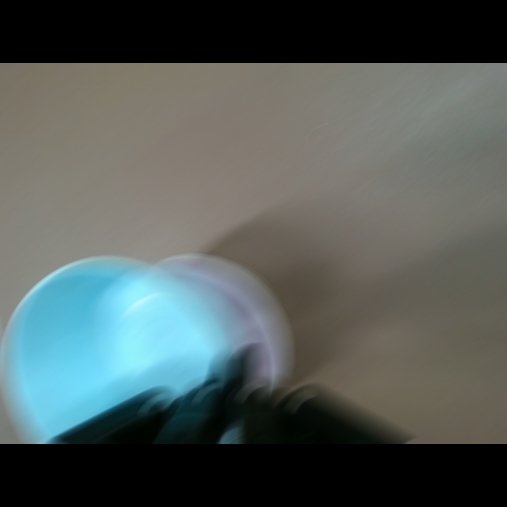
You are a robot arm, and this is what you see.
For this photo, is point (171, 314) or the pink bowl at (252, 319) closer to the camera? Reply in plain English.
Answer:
The nearer to the camera, of point (171, 314) and the pink bowl at (252, 319), is point (171, 314).
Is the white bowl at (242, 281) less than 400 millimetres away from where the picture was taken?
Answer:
yes
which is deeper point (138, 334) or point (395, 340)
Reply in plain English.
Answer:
Between point (138, 334) and point (395, 340), the greater distance from the camera belongs to point (395, 340).
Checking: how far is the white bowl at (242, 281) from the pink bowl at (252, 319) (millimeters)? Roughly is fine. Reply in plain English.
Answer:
A straight line from the white bowl at (242, 281) to the pink bowl at (252, 319) would be 29 millimetres long.
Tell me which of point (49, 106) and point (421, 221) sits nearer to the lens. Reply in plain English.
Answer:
In this photo, of point (49, 106) and point (421, 221), the one closer to the camera is point (421, 221).
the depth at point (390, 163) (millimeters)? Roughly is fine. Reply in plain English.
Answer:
The depth of point (390, 163) is 197 millimetres.
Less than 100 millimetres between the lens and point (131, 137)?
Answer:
no
